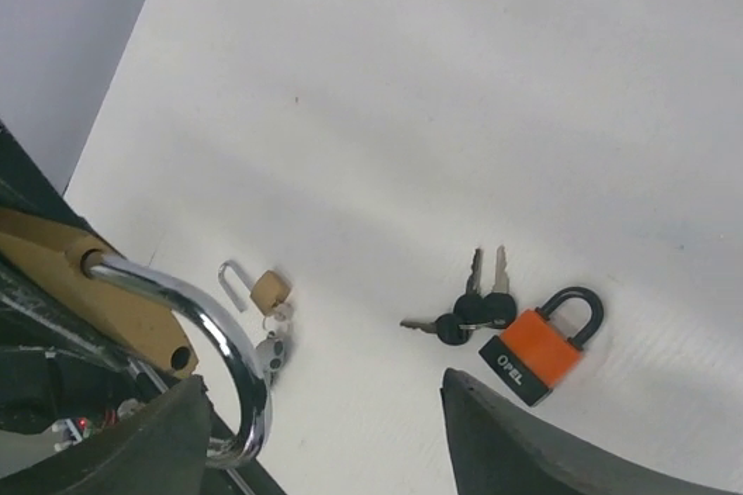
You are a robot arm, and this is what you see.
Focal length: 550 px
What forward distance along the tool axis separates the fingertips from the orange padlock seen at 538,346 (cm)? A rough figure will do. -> 11 centimeters
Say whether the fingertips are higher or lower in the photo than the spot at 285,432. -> higher
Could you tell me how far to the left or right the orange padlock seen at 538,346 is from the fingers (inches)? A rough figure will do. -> right 5 inches
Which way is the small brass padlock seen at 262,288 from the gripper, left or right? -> left
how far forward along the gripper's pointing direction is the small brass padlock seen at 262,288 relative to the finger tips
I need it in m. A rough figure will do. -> 0.23 meters
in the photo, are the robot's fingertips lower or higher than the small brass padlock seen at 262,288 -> lower
